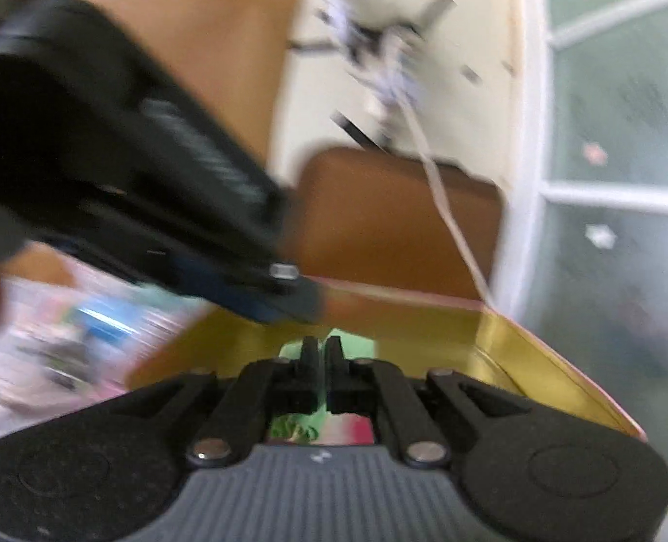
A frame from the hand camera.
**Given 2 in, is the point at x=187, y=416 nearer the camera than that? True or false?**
false

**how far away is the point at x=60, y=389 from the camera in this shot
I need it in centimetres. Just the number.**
21.1

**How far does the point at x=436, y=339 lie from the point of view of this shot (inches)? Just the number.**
16.4

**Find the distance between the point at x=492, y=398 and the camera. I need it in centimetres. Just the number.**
7.3

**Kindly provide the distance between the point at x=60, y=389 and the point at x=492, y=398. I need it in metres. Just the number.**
0.294

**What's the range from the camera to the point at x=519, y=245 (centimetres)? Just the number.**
55.5

